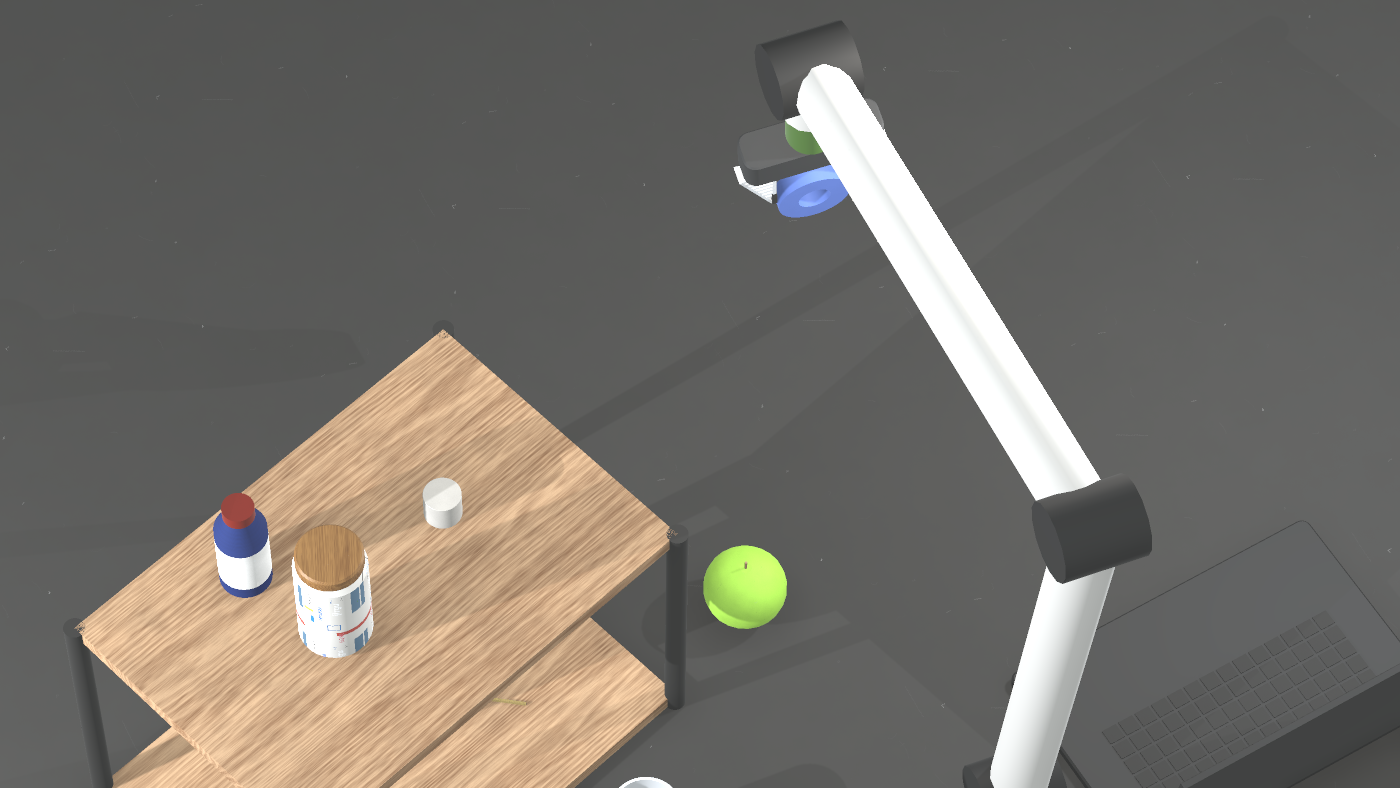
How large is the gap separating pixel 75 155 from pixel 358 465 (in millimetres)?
727

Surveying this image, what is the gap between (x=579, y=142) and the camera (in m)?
5.413

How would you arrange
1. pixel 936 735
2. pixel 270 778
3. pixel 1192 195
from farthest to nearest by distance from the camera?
pixel 1192 195 > pixel 936 735 > pixel 270 778

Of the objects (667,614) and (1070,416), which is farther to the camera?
(1070,416)

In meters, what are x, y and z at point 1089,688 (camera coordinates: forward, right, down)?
(5.064, 0.378, 0.286)

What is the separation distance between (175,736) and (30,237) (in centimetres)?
61.4

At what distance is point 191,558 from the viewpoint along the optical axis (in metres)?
4.775

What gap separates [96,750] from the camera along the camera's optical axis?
16.119 feet

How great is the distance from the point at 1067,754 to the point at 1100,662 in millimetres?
108

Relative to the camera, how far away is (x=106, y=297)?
5.305m

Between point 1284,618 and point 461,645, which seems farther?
point 1284,618

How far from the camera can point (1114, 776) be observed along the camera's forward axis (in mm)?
5013

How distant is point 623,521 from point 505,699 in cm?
32.1

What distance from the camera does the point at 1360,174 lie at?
5404mm

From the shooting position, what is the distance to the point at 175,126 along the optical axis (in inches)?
213.30

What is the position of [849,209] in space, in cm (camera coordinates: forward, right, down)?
(537.3, 15.4, -19.0)

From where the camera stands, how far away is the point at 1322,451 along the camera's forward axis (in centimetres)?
522.5
